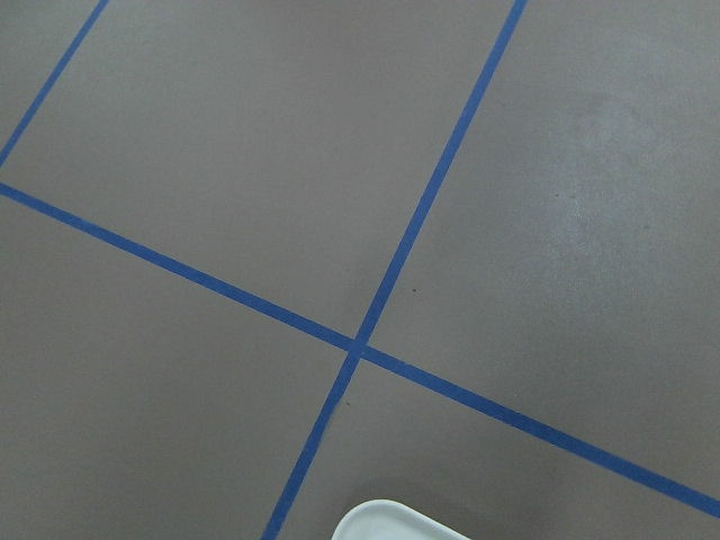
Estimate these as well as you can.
- Could you estimate how far point [188, 127] is from the camera, in inches? Reply in plain English.
- About 18.4 inches from the camera.
- Point [225, 303] closer than 30 inches to the lens? Yes or no?
- Yes.
- How far off is point [579, 109] from whoever took this picture, in inches? Reply in plain English.
- Roughly 16.2 inches from the viewpoint.
- Point [494, 497] is how far from the camera, in inches? Reply in plain English.
- Somewhere near 13.4 inches.
